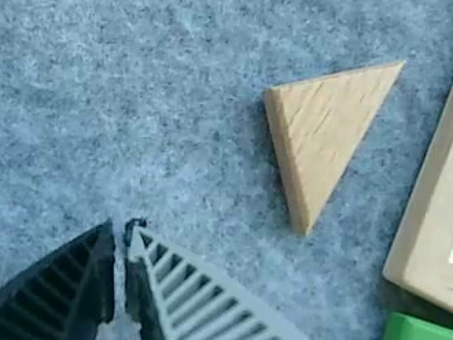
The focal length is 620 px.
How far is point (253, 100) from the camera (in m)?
0.15
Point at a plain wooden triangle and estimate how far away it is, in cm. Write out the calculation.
Location: (328, 132)
Endpoints: (263, 98), (354, 149)
Span in the image = √((354 − 263)² + (149 − 98)²) = 104 px
True span ≈ 2.4 cm
Depth = focal length × true span / span in the image = 620 × 2.4 / 104 = 14.3 cm
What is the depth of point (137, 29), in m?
0.14
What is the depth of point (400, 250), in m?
0.14
